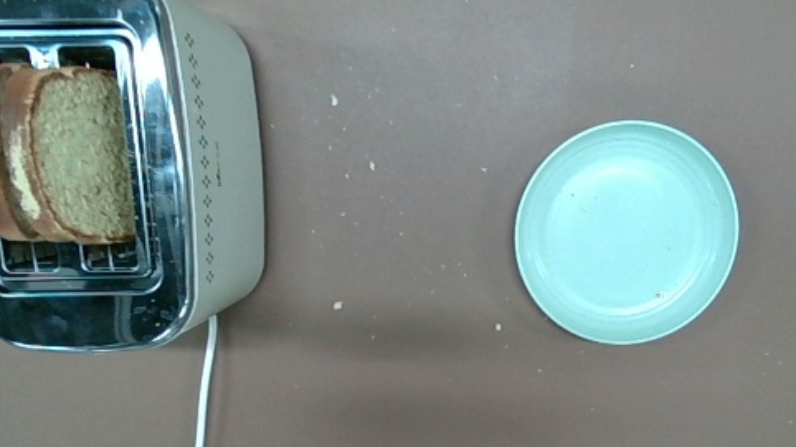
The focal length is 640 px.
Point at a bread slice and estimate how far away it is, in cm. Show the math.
Location: (60, 114)
Endpoints: (57, 70), (75, 242)
Size in pixels = sqrt((75 - 57)^2 + (242 - 70)^2) = 173 px
Physical size ≈ 9.9 cm
Depth = focal length * physical size / size in pixels = 640 * 9.9 / 173 = 36.6 cm
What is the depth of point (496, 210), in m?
0.580
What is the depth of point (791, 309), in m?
0.598
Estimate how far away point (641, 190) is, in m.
0.571
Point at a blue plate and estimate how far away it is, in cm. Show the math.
Location: (628, 225)
Endpoints: (627, 121), (627, 343)
Size in pixels = 343 - 121 = 222 px
Physical size ≈ 19.9 cm
Depth = focal length * physical size / size in pixels = 640 * 19.9 / 222 = 57.4 cm
